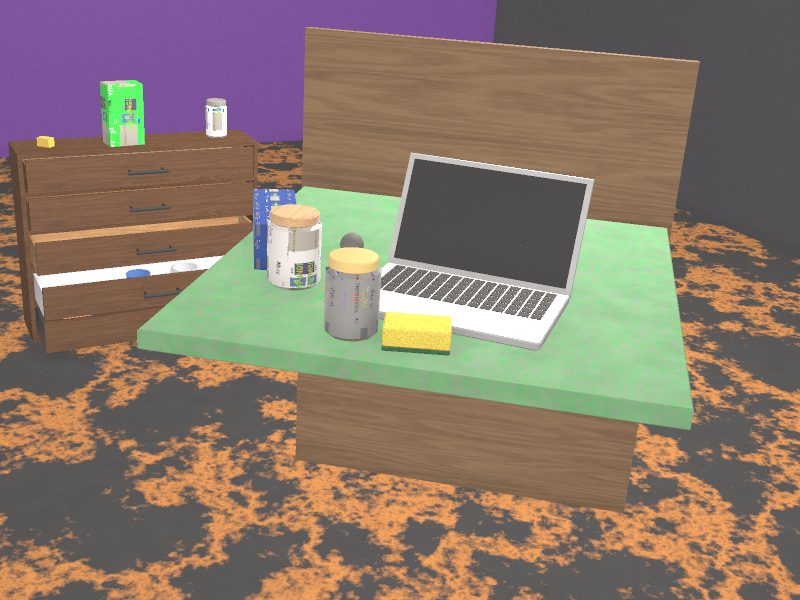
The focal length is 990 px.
what is distance of pixel (300, 231) to the camera
Tell me briefly. About 4.8 feet from the camera.
what is distance of the sponge at (417, 333) to the camera
Tell me briefly. About 4.3 feet from the camera.
what is distance of the laptop at (486, 248) to the camera
Tell me briefly. About 5.1 feet from the camera.
what is distance of the jar at (352, 294) to the camera
Tell me briefly. About 4.3 feet from the camera.
what is distance of pixel (285, 266) to the camera
Tell me briefly. About 4.9 feet from the camera.
what is distance of pixel (244, 566) to the camera
Tell me briefly. About 6.4 feet from the camera.
Roughly how far is the laptop at (486, 248) from pixel (665, 107) in the actual scene? Tell me briefly. I'd say 1.8 feet.
